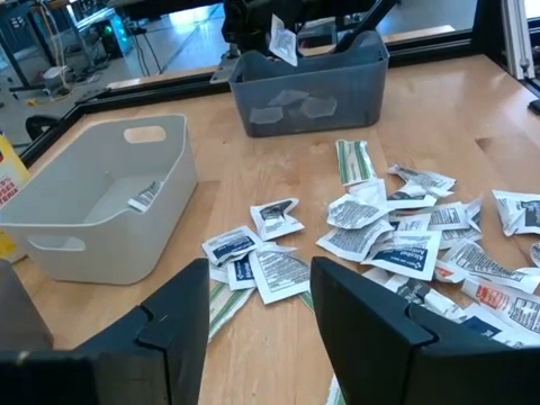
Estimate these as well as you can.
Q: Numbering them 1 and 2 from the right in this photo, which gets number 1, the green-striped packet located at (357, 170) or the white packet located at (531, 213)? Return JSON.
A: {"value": "the white packet"}
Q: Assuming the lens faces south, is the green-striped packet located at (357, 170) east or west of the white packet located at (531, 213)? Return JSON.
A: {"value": "east"}
